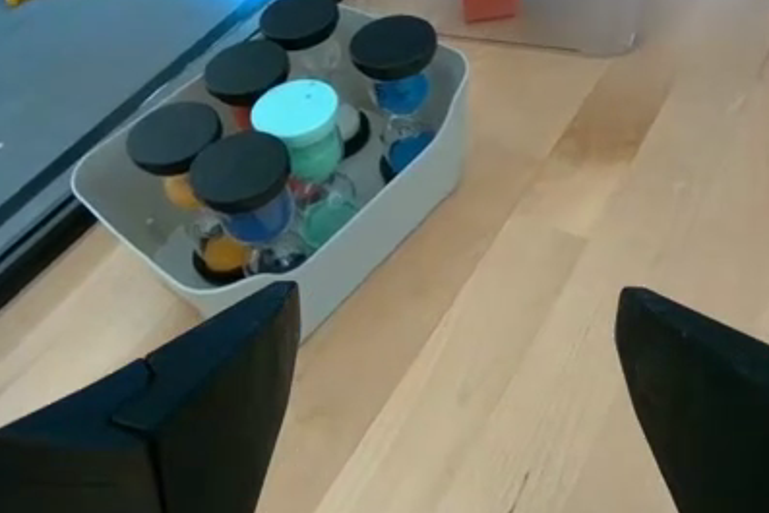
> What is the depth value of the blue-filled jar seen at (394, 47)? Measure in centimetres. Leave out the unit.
32.9
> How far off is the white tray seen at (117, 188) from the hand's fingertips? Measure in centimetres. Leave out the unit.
29.6
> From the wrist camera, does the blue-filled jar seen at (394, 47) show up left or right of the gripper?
left
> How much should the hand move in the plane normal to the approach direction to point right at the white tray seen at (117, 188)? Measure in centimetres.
left 16.9, down 5.8
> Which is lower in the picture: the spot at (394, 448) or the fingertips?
the spot at (394, 448)
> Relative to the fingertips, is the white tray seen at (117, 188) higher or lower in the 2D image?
higher
